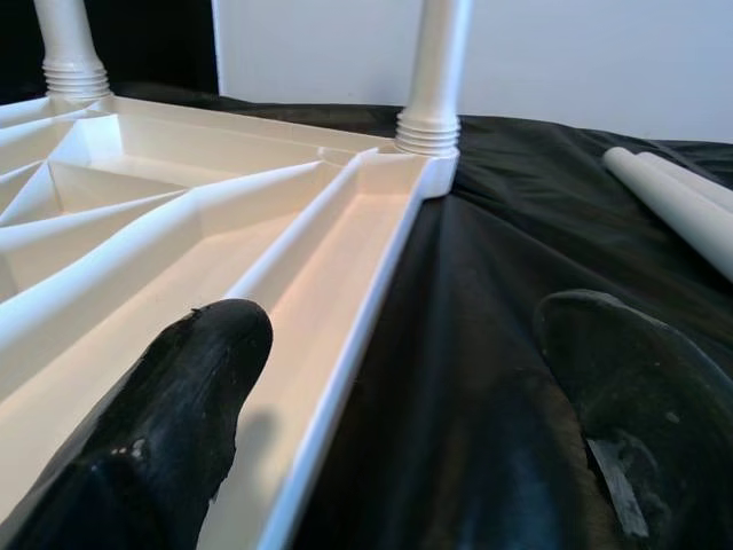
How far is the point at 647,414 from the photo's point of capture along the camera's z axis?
0.07m

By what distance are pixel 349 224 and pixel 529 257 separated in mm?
104

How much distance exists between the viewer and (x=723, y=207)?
30.1 centimetres

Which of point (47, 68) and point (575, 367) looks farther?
point (47, 68)

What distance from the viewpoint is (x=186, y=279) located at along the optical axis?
20.0 centimetres

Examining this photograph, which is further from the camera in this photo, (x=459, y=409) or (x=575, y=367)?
(x=459, y=409)

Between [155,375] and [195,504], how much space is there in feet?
0.07

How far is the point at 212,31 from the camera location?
1.978 ft

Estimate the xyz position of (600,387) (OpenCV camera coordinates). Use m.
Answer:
(0.040, 0.020, 0.080)

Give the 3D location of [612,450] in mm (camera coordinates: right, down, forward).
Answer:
(41, 31, 78)

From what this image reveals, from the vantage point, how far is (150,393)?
6.2cm

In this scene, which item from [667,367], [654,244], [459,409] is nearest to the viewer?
[667,367]

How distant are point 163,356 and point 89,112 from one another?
35.0 cm

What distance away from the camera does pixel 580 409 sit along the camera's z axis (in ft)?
0.29

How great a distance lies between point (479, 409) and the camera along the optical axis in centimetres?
15.4

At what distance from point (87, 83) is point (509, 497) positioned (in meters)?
0.39

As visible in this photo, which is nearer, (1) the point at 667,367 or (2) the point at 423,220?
(1) the point at 667,367

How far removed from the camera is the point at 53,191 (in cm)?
25.8

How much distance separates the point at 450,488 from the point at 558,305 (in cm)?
6.4

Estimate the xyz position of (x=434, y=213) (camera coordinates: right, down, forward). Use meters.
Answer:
(0.046, -0.039, 0.319)

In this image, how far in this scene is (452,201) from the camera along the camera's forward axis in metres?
0.34

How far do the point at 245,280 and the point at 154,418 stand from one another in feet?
0.40

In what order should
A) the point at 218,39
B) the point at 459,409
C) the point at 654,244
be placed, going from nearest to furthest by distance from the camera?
the point at 459,409, the point at 654,244, the point at 218,39
